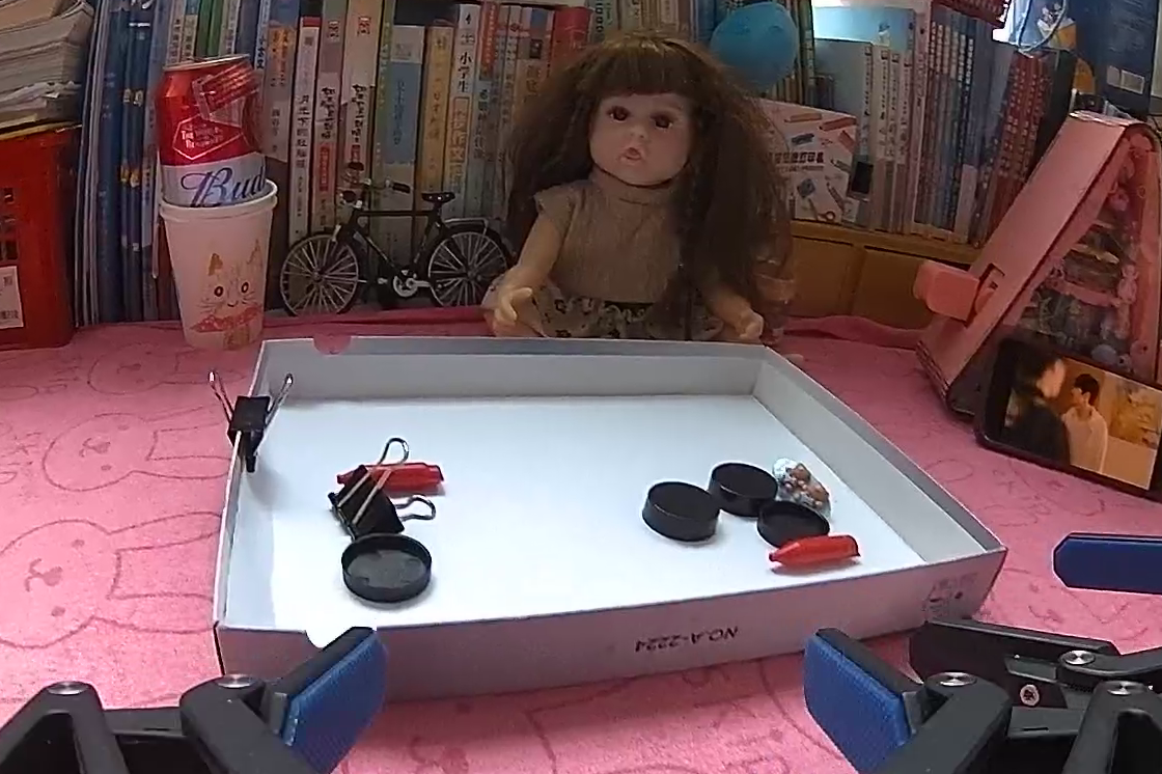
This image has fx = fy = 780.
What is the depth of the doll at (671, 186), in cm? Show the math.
Physical span ≈ 18.2 cm
Edges: (510, 183), (783, 189)
Apparent span = sqrt((783 - 510)^2 + (189 - 183)^2) = 273 px
Distance from the camera = focal length * physical span / apparent span = 780 * 18.2 / 273 = 52.0 cm
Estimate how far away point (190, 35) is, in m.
0.405
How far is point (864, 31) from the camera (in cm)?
61.7
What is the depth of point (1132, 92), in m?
0.643
